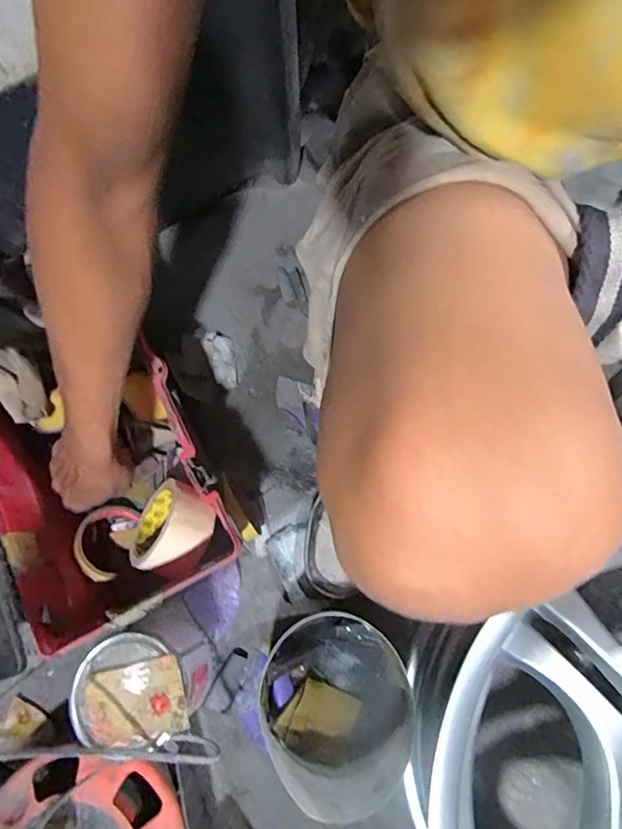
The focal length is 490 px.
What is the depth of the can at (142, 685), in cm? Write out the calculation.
Edges: (73, 679), (212, 679)
True size ~ 14.0 cm
Apparent size = 212 - 73 = 139 px
Distance = focal length * true size / apparent size = 490 * 14.0 / 139 = 49.4 cm
